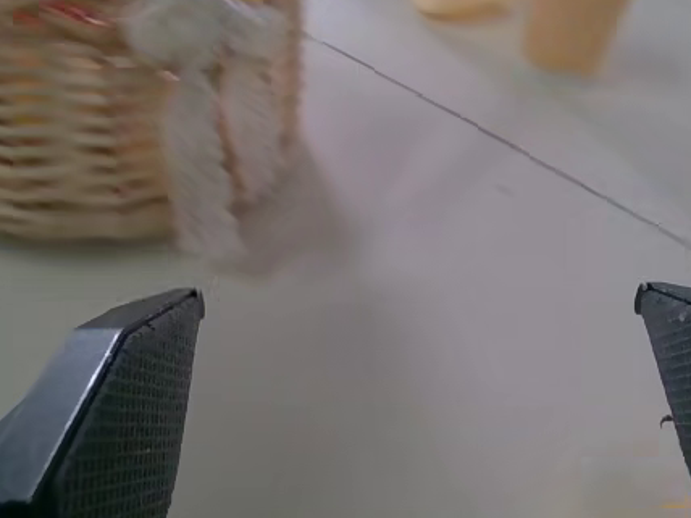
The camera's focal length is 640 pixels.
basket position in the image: 54,81
